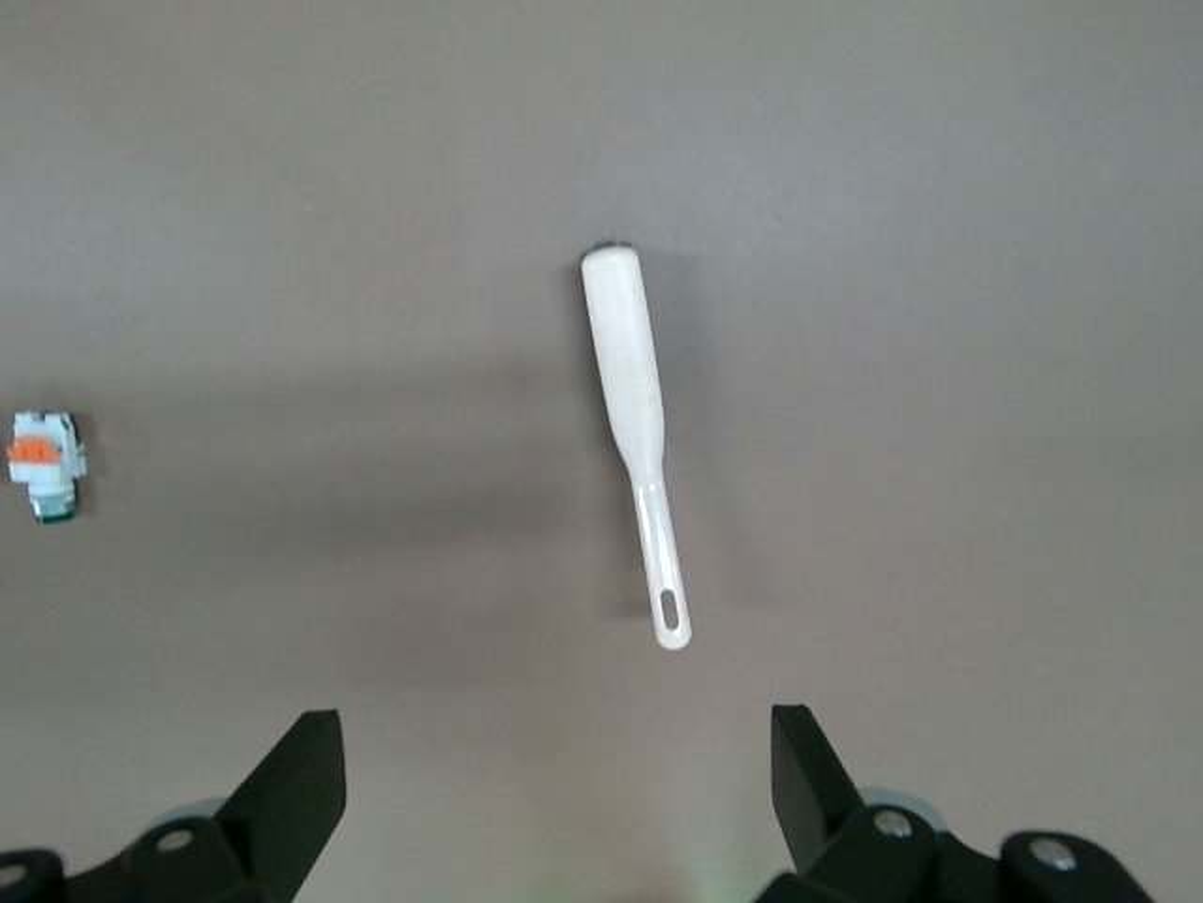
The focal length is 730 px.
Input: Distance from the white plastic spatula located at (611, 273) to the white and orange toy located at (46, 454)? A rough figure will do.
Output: approx. 44 centimeters
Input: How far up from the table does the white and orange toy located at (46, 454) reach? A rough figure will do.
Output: approx. 3 centimeters
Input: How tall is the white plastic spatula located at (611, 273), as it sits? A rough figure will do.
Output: approx. 7 centimeters
